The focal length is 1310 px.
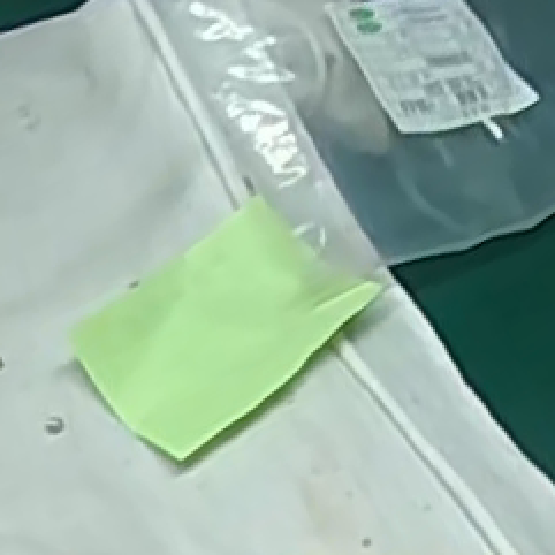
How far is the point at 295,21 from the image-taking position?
50.2 cm

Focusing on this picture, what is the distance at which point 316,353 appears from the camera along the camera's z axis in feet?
1.44

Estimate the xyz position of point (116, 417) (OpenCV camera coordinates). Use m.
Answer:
(-0.052, 0.046, 0.420)

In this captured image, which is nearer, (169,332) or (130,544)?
(130,544)

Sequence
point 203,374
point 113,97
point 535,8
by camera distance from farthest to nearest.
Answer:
point 535,8, point 113,97, point 203,374

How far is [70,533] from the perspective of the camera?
39.1 centimetres

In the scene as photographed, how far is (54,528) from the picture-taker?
1.287 feet

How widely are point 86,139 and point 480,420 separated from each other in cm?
17.2

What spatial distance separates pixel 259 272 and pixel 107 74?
0.10 m

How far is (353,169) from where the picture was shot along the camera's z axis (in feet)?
1.60

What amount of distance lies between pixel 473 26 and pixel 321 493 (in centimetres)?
23.0

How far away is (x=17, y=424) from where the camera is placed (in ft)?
1.38

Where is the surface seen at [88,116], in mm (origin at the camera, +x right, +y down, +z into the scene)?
(-69, -58, 478)

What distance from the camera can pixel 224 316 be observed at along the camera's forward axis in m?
0.45

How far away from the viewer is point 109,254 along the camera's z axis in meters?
0.46

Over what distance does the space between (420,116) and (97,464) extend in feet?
0.61

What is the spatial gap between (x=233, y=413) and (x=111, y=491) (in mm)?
47

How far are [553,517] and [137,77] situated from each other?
0.710ft

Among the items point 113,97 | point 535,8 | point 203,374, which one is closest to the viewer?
point 203,374

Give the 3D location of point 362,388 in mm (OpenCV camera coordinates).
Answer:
(28, 37, 438)

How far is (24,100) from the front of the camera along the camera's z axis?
1.577 feet

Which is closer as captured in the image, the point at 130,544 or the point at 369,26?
the point at 130,544
